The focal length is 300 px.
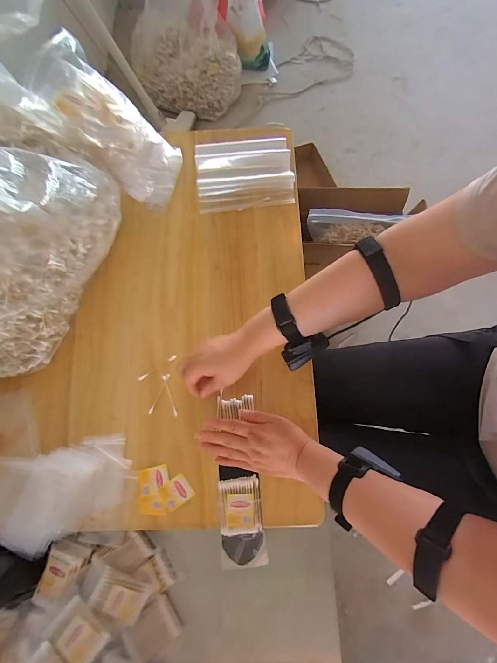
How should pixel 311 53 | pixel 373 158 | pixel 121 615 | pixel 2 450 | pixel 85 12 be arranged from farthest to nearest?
1. pixel 311 53
2. pixel 373 158
3. pixel 85 12
4. pixel 2 450
5. pixel 121 615

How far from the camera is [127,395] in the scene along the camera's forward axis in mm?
496

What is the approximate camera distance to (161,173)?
0.590 meters

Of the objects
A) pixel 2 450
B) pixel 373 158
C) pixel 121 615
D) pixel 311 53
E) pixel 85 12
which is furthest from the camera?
pixel 311 53

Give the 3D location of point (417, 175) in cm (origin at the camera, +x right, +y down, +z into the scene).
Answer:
(67.9, -61.6, 121.1)

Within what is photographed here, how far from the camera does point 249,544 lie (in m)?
0.414

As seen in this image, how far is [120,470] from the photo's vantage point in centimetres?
44.9

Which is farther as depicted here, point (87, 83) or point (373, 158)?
point (373, 158)

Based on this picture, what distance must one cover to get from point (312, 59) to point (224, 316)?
1546mm

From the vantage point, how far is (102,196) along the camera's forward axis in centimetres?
50.1

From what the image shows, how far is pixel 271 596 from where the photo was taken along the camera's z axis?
1.414ft

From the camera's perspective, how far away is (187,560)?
44.7cm

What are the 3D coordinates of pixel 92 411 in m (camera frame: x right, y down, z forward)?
(-0.255, 0.133, 0.488)

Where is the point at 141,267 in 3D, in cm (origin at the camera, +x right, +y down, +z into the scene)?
(-19.9, -11.7, 57.3)

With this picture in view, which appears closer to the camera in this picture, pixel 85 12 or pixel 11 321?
pixel 11 321

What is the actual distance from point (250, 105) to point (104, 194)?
3.766ft

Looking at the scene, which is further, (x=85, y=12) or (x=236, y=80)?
(x=236, y=80)

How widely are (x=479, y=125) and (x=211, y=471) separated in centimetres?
176.7

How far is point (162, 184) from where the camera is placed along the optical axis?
1.958ft

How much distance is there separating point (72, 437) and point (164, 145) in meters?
0.549

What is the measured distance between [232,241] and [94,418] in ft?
1.289

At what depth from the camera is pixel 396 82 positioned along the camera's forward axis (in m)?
1.389

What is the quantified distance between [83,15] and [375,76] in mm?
1161
